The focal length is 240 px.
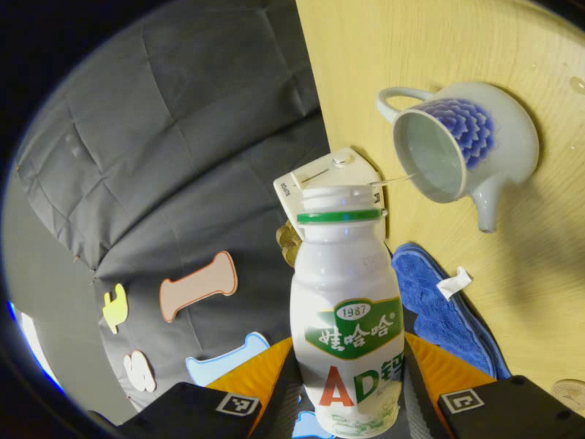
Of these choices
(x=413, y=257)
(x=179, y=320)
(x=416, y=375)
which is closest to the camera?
(x=416, y=375)

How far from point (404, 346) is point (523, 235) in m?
0.143

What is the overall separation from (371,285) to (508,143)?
0.097 m

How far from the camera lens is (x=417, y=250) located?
320mm

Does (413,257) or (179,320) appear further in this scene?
(179,320)

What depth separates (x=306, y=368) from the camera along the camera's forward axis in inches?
3.76

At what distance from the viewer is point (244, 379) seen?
0.277 ft

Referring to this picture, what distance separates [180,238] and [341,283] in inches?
31.28

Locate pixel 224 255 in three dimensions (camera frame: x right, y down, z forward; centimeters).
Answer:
(-19.8, 11.2, 64.8)

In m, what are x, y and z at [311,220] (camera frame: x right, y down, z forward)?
(0.008, 0.000, 0.095)

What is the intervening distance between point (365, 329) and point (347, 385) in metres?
0.038

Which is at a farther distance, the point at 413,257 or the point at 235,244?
the point at 235,244

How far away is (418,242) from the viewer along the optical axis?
0.334 m

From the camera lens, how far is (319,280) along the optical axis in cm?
9.1

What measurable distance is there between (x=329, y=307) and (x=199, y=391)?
0.237 feet

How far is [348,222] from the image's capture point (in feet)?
0.294

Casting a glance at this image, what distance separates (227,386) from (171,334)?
0.660 meters

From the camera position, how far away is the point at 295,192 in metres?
0.351

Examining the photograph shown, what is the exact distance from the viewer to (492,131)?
66 mm

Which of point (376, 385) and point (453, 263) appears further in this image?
point (453, 263)

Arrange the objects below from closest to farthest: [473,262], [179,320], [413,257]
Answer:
1. [473,262]
2. [413,257]
3. [179,320]

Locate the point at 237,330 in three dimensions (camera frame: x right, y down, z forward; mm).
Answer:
(-151, 299, 505)

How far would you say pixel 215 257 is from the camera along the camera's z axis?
2.146 ft
